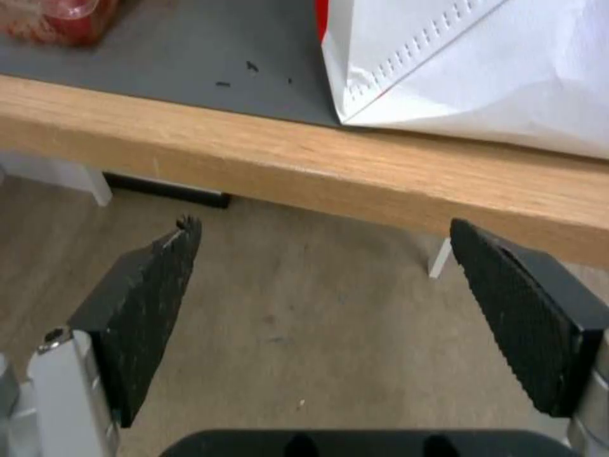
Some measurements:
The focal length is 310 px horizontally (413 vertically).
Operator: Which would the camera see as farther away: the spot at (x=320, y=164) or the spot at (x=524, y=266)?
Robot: spot at (x=320, y=164)
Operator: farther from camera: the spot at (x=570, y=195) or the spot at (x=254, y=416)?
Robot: spot at (x=254, y=416)
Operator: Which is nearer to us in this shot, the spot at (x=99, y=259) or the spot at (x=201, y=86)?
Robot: spot at (x=201, y=86)
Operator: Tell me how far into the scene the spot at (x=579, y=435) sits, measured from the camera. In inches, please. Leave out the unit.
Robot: 2.8
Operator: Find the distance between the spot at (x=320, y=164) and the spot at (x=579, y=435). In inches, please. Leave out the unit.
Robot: 5.0
